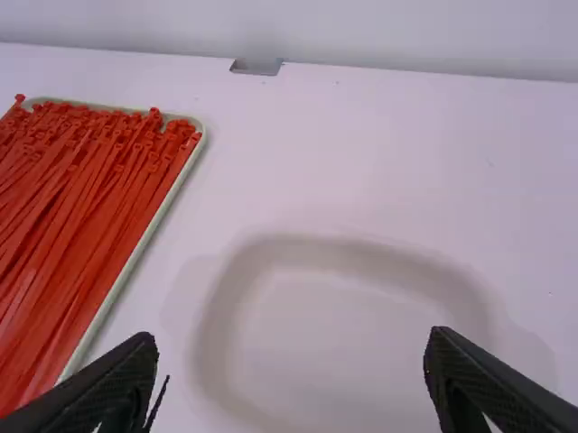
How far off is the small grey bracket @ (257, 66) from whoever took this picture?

46.3 centimeters

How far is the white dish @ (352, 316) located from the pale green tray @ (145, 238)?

18.5 centimeters

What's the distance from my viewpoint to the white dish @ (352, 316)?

26.0 centimeters

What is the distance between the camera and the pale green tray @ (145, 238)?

30.6 centimeters

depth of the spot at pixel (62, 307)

27.6 centimeters

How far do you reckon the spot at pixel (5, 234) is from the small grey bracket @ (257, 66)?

33.8 centimeters

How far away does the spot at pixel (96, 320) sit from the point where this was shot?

26.9 centimeters

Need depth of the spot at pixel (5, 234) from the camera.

31.7 centimeters

